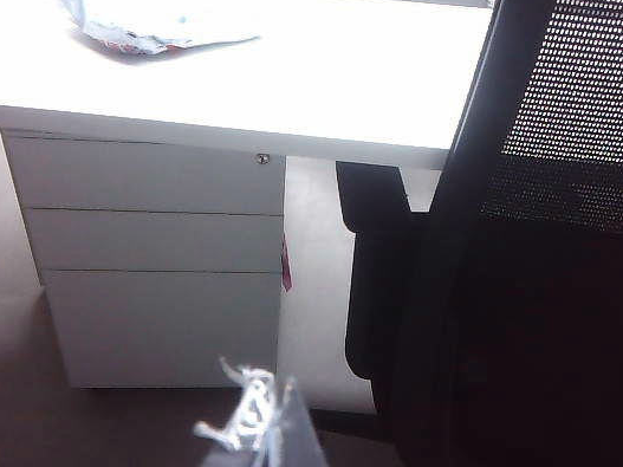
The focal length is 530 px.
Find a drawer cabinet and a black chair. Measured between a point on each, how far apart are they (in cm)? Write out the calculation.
Drawer cabinet: pixel (150, 254), depth: about 87.6 cm
Black chair: pixel (566, 254), depth: about 49.5 cm
Offset across the image: about 51.0 cm
Depth offset = 87.6 - 49.5 = 38.1 cm
Total distance = sqrt(offset across the image^2 + depth offset^2) = sqrt(51.0^2 + 38.1^2) = 63.7 cm
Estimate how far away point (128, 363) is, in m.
1.009
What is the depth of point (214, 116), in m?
0.520
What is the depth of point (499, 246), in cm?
49.5
